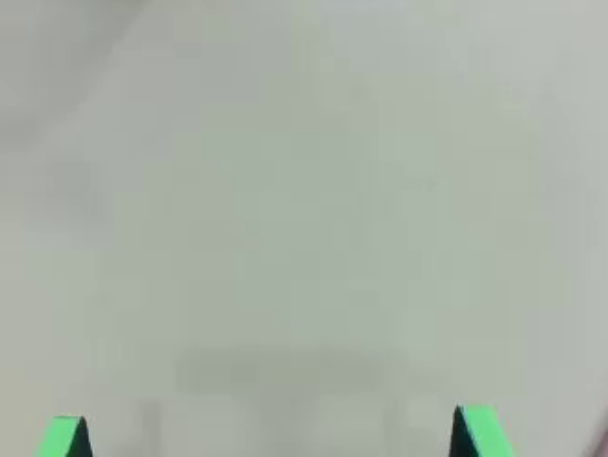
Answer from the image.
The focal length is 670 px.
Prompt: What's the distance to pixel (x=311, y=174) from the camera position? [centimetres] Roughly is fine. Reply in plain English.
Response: The distance from the camera to pixel (x=311, y=174) is 28 centimetres.

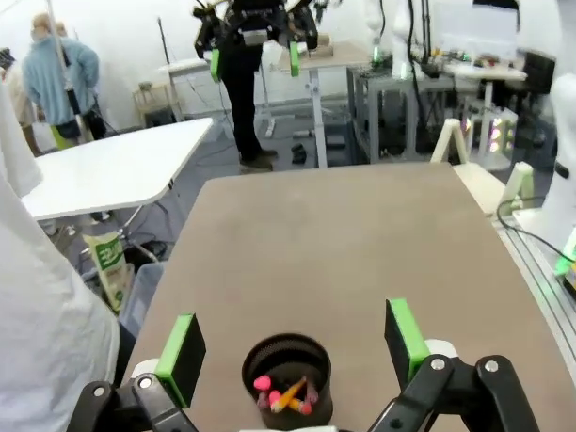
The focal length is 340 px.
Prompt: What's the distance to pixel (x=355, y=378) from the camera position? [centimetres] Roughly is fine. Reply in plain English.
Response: The distance from the camera to pixel (x=355, y=378) is 37 centimetres.

